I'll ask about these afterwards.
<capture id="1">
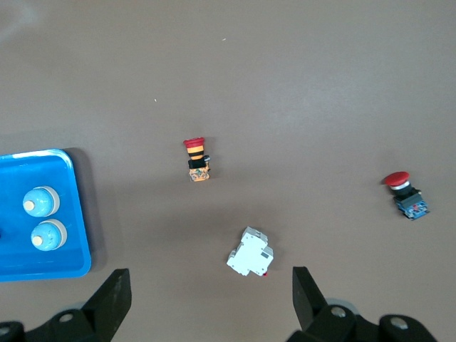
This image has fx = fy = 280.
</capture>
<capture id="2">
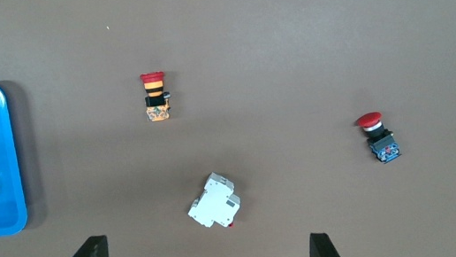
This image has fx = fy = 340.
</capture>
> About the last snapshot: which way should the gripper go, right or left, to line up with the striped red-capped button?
Right.
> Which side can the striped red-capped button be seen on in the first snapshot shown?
Right.
